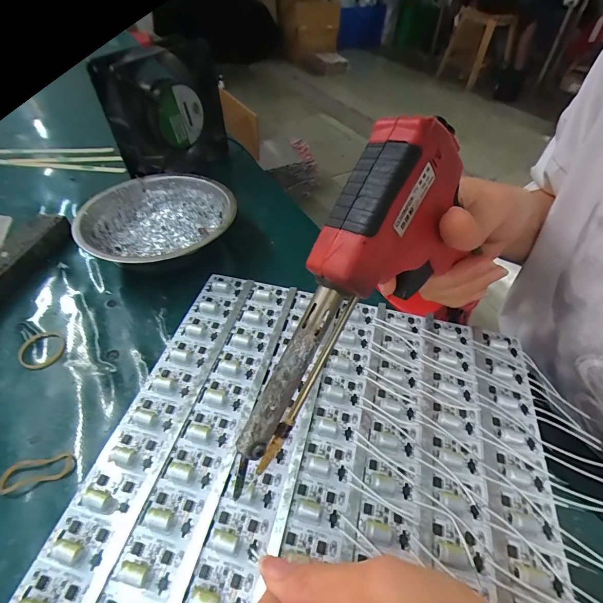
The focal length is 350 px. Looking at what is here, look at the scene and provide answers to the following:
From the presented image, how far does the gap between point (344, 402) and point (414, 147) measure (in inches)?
5.90

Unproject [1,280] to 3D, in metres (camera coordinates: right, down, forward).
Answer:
(-0.240, -0.017, 0.283)

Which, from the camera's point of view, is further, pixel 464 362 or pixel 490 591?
pixel 464 362

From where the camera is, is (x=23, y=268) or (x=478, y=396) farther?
(x=23, y=268)

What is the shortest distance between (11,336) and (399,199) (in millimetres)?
287

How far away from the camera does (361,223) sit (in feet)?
0.49

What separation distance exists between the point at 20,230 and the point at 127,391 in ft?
0.67

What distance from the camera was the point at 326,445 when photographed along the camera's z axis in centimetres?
20.5

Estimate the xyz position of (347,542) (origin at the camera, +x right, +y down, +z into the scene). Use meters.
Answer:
(0.022, 0.118, 0.173)

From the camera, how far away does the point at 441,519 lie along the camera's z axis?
181mm

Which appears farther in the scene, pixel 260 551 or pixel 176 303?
pixel 176 303

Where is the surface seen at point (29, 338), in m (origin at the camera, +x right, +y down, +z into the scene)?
(-0.198, 0.027, 0.258)

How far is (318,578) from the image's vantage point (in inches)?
5.32

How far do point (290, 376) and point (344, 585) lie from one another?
0.08 metres

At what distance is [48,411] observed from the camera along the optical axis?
224mm

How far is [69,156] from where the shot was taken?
47.6 centimetres

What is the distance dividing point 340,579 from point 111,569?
0.11 m

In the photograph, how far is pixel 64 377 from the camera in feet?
0.78

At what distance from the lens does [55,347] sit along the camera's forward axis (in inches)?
10.02

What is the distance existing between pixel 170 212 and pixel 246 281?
4.00 inches

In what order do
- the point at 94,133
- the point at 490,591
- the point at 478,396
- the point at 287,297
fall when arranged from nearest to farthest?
the point at 490,591
the point at 478,396
the point at 287,297
the point at 94,133

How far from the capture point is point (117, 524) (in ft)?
0.59

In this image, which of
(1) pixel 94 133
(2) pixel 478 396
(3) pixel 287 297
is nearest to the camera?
(2) pixel 478 396
